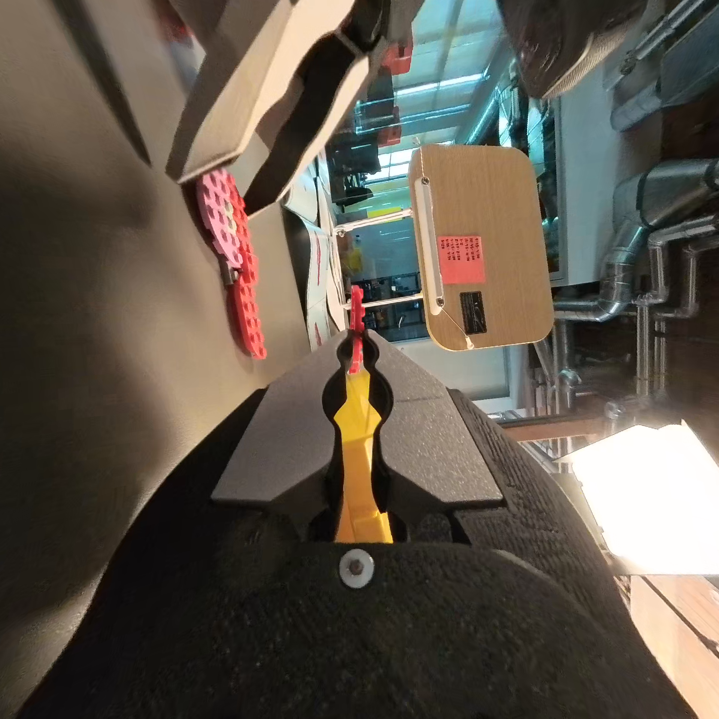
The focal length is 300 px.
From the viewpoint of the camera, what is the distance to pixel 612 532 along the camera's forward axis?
691mm

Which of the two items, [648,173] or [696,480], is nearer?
[696,480]

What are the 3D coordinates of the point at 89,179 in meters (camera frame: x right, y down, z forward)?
(-0.073, -0.049, 0.082)

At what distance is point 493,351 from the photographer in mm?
4146

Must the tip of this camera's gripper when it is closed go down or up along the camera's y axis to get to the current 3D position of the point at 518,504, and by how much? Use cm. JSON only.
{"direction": "down", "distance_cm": 4.4}

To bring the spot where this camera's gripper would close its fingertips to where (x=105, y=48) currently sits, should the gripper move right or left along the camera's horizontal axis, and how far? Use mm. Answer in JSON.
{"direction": "left", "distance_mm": 78}

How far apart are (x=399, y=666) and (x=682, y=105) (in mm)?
3955

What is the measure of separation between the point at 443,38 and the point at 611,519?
18.112 ft

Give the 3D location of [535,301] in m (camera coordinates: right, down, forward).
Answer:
(0.302, -0.099, 0.518)

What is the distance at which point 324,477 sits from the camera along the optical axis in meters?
0.070

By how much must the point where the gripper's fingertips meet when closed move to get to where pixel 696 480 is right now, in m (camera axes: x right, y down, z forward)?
(0.615, 0.234, 0.397)

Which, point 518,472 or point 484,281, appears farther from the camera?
point 484,281

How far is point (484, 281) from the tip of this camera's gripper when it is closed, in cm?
42.2

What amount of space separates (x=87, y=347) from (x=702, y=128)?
388.9 cm

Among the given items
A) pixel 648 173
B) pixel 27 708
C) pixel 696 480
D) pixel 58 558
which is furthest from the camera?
pixel 648 173

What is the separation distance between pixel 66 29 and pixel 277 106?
0.087m

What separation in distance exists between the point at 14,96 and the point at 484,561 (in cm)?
13.5

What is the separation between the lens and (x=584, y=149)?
8.190 feet

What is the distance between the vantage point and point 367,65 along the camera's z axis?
0.154m

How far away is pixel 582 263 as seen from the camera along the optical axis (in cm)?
262.9

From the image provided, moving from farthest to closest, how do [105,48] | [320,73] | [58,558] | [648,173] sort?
[648,173] → [320,73] → [105,48] → [58,558]

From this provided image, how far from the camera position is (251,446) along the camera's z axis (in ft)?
0.252

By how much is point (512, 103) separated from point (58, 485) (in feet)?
17.118

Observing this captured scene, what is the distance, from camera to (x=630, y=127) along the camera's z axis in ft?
7.987

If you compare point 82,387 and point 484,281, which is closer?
point 82,387

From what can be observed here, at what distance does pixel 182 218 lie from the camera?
120 mm

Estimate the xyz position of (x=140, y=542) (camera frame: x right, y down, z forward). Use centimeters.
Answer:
(-4.2, 3.5, 5.8)
